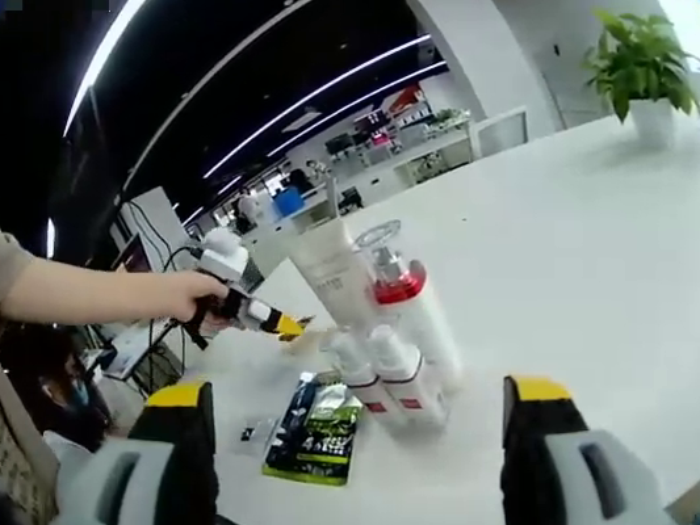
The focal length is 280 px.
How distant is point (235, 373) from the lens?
0.470 m

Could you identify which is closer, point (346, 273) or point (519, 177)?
point (346, 273)

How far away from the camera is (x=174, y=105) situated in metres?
2.401

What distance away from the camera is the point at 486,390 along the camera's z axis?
0.210m

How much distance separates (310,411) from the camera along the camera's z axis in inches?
11.47

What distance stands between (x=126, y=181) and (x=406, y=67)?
5.516 m

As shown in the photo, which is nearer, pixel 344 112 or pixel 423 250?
pixel 423 250

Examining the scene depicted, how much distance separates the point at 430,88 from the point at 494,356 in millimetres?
5968

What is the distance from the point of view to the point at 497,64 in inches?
71.15

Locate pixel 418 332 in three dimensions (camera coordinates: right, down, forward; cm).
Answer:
(5.1, 5.3, 19.9)

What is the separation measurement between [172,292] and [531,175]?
2.627 feet

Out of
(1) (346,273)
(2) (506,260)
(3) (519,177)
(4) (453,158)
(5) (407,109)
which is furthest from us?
(5) (407,109)

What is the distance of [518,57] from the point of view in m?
1.704

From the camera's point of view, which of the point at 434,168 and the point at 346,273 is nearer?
the point at 346,273

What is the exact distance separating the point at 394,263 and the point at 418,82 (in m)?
5.952

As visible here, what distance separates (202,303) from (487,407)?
1.178ft

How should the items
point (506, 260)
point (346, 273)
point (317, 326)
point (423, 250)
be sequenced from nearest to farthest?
1. point (346, 273)
2. point (506, 260)
3. point (317, 326)
4. point (423, 250)

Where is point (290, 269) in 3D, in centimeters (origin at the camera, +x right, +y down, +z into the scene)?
(-20.3, 2.5, 93.6)

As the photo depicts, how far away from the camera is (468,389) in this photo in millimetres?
223

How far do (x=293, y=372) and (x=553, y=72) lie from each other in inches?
137.70

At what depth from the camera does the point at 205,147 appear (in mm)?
4005

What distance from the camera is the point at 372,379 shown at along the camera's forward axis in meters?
0.185

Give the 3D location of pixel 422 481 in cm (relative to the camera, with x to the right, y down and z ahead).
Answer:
(5.6, 17.4, 16.2)
